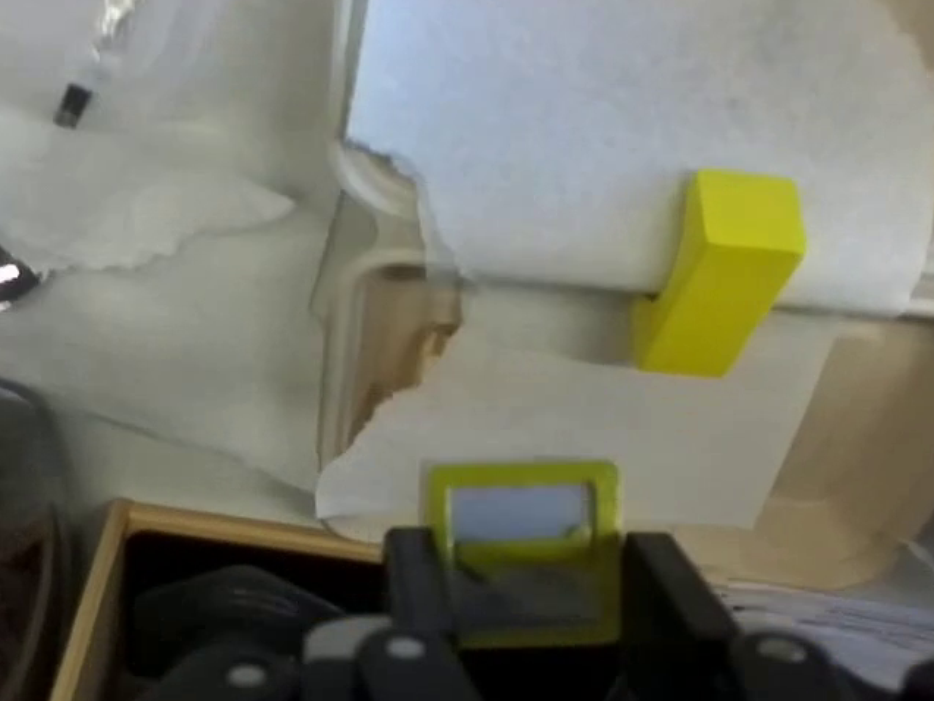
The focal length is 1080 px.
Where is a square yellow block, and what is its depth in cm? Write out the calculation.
Position in the image: (742, 229)
Opposite edges: (677, 372), (766, 176)
Size in the image = √((766 - 677)² + (372 - 176)²) = 215 px
True size ≈ 6.4 cm
Depth = focal length · true size / size in the image = 1080 · 6.4 / 215 = 32.1 cm
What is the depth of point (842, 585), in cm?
42.8
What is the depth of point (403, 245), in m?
0.33
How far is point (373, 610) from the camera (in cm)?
47.1
